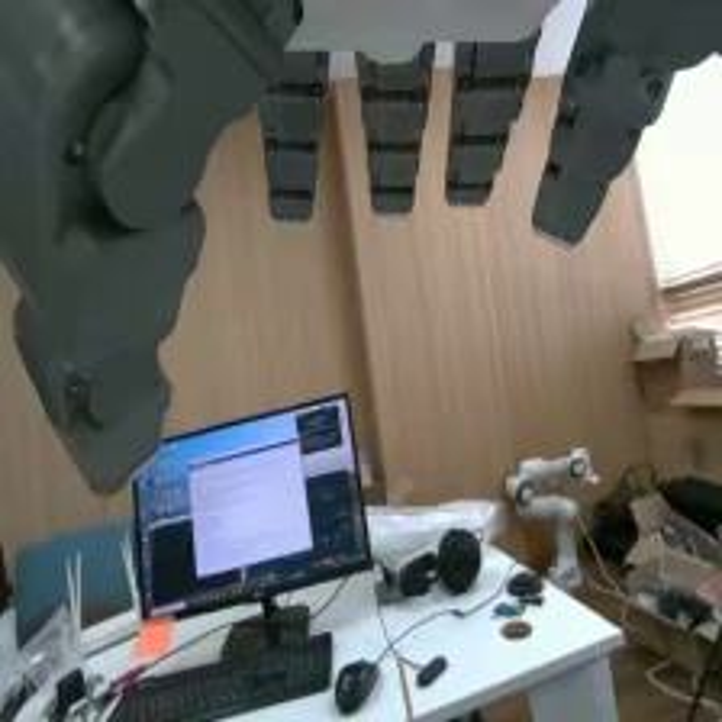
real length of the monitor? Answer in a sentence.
In the real world, the longest dimension of the monitor is about 20.8 in.
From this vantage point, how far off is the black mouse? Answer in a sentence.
The image puts the black mouse at a depth of 29.7 in.
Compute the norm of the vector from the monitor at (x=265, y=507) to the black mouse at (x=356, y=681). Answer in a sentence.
The distance from the monitor at (x=265, y=507) to the black mouse at (x=356, y=681) is 15.7 in.
